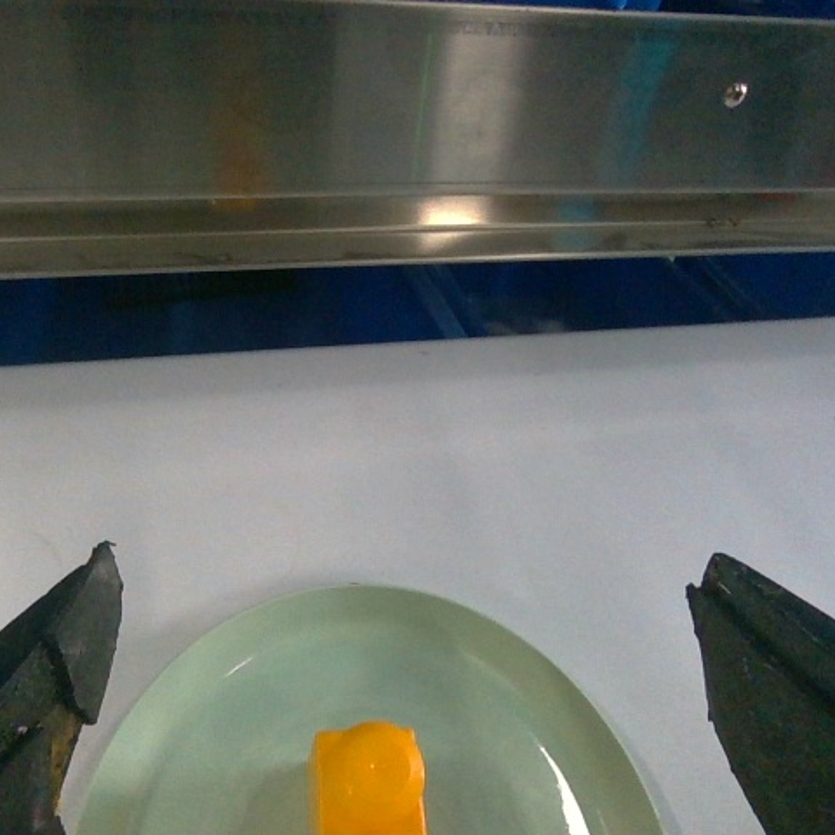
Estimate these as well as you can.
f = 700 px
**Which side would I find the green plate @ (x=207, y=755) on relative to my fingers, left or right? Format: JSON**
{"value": "left"}

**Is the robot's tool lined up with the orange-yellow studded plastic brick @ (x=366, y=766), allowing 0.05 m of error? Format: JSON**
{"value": false}

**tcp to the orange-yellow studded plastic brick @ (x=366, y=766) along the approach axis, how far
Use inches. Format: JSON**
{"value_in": 1.7}

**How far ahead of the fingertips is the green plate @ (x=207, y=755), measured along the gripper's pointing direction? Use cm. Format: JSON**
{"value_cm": 7.2}

